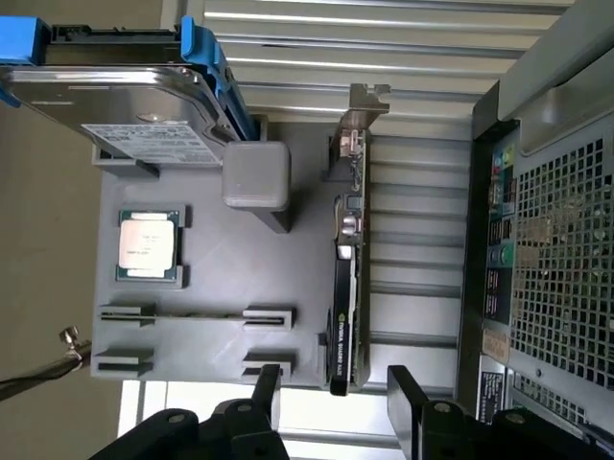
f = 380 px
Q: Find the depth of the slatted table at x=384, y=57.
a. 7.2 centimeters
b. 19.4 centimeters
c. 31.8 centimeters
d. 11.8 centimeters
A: c
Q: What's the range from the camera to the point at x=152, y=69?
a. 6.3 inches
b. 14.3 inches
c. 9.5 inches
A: a
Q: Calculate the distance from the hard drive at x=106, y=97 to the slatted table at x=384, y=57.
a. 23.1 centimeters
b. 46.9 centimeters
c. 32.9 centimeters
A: a
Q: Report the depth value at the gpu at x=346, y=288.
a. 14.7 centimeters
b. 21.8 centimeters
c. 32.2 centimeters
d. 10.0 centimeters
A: b
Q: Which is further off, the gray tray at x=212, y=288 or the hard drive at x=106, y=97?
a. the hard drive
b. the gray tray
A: b
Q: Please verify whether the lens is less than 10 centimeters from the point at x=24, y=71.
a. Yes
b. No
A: b
